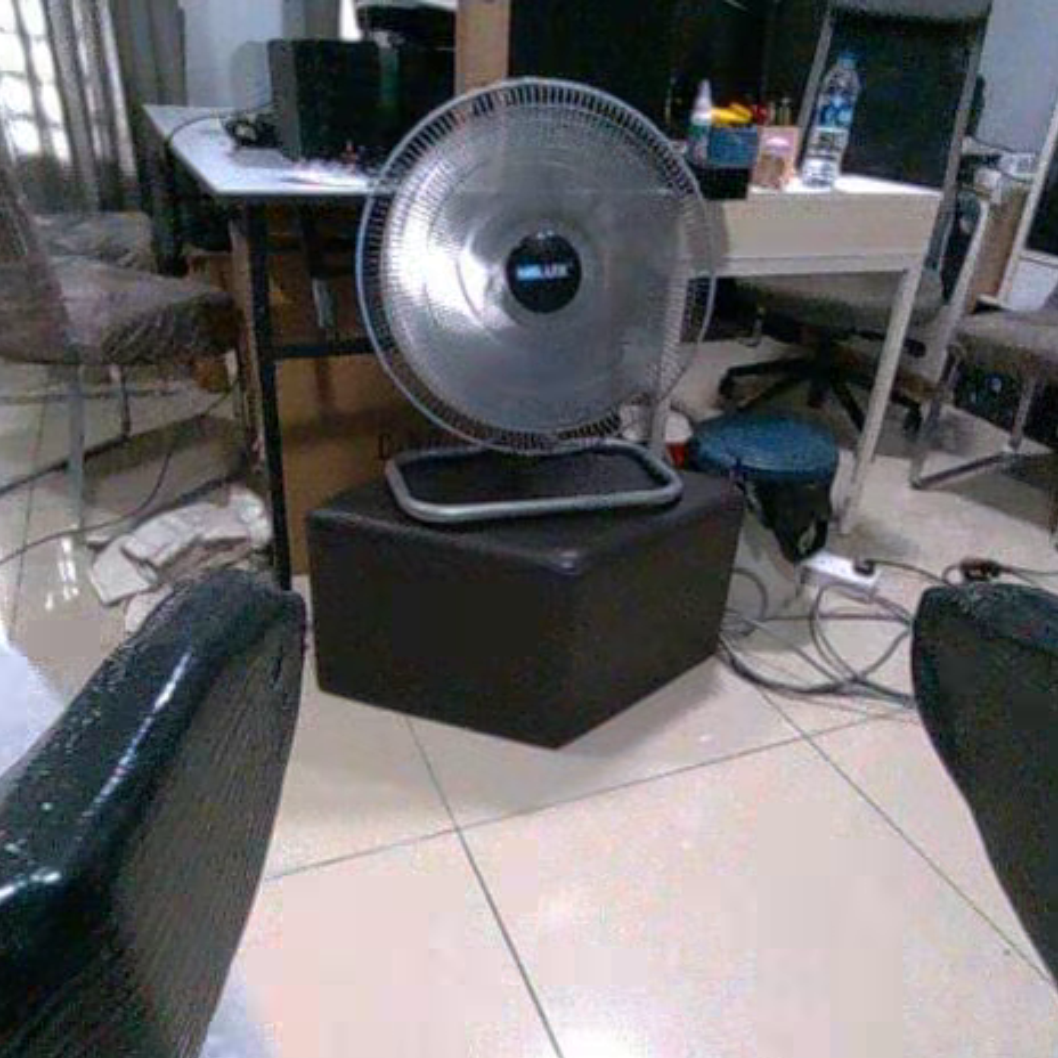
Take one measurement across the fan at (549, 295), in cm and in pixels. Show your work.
Actual size: about 45.5 cm
Edges: (363, 312), (712, 281)
Size in pixels = sqrt((712 - 363)^2 + (312 - 281)^2) = 350 px
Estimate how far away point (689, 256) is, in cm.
114.6
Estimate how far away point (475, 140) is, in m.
1.091
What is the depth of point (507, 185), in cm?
110.2
